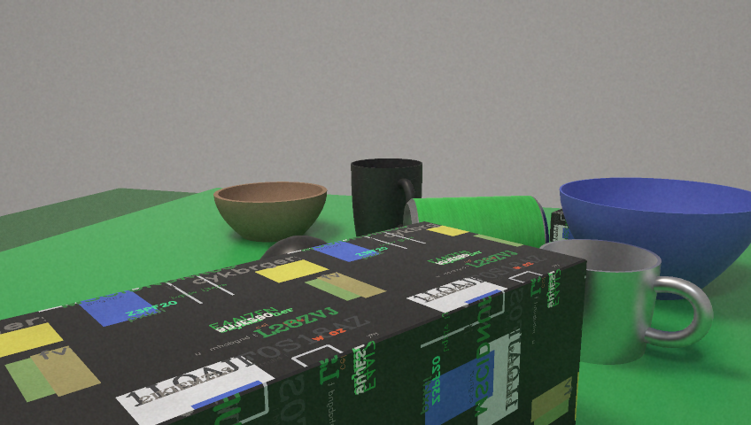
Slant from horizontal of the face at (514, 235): 70°
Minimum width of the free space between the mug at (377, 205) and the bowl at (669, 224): 138 millimeters
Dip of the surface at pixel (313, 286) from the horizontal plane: 0°
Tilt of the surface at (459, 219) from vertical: 44°
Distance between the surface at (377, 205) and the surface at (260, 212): 120 millimeters
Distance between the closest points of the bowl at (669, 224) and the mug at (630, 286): 27 millimeters
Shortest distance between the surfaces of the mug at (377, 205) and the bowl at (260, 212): 32 millimeters
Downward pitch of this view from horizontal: 13°
